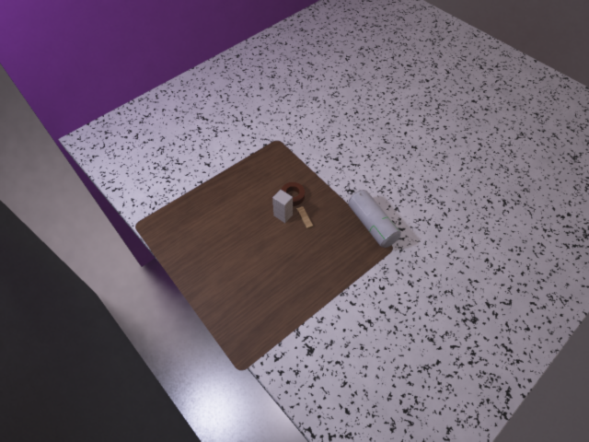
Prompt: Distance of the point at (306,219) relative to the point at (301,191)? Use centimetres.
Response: 7.1

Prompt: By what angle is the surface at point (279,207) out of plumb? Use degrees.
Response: 1

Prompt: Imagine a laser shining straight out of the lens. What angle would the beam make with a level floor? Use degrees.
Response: 58

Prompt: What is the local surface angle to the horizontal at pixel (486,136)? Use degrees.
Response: 0

